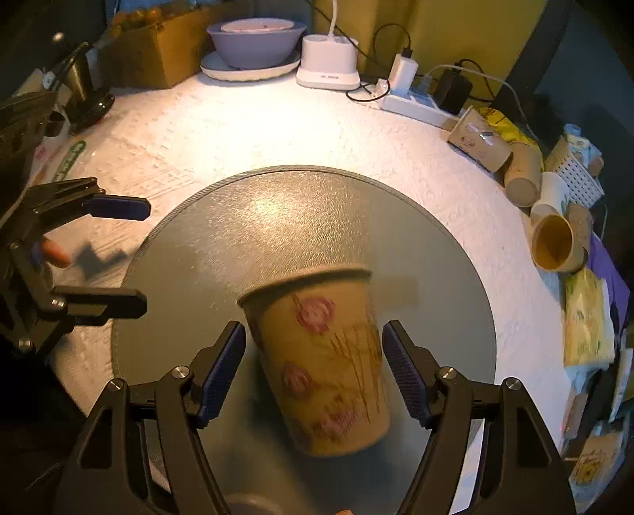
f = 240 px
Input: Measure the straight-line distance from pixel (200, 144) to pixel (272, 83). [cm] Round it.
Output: 17 centimeters
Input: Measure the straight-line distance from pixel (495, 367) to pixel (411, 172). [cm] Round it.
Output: 22 centimeters
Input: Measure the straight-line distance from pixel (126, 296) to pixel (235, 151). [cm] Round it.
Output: 19 centimeters
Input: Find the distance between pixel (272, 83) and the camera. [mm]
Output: 301 millimeters
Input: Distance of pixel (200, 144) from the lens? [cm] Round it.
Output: 23 centimeters
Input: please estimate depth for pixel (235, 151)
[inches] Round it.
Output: 9 inches
